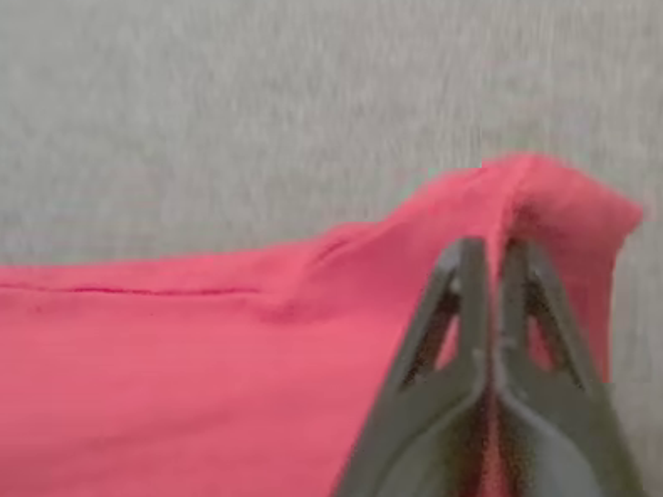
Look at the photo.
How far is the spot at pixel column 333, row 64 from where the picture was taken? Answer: Approximately 202 mm.
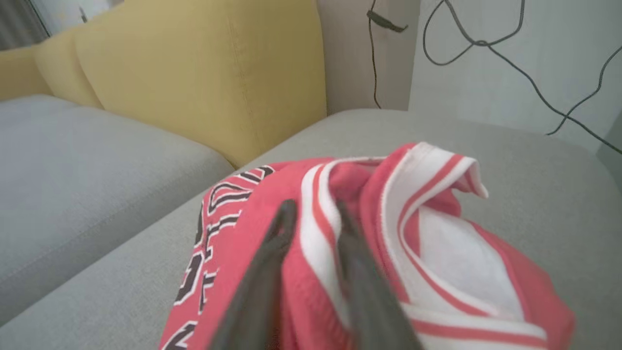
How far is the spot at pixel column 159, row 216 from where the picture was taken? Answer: Approximately 435 mm.
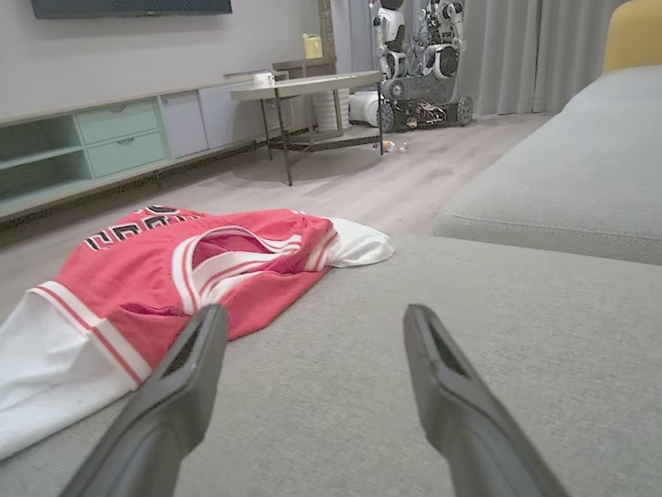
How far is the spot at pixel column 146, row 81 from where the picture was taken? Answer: Approximately 2522 mm.
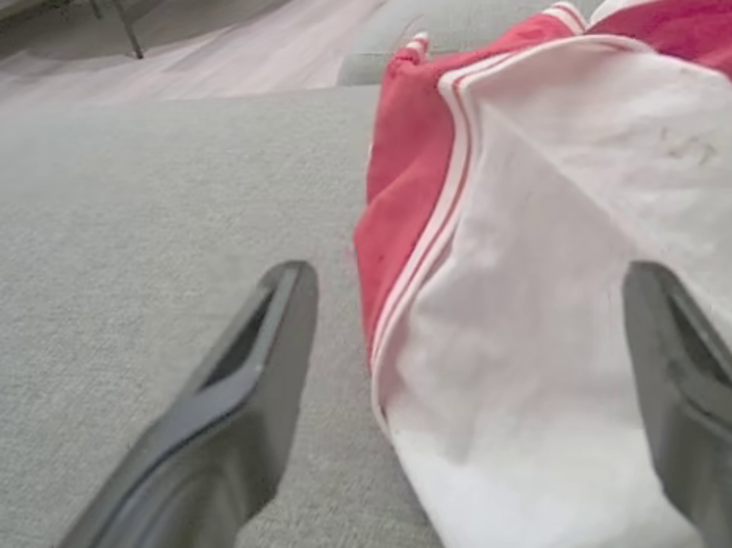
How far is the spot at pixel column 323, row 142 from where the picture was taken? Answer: Approximately 412 mm.
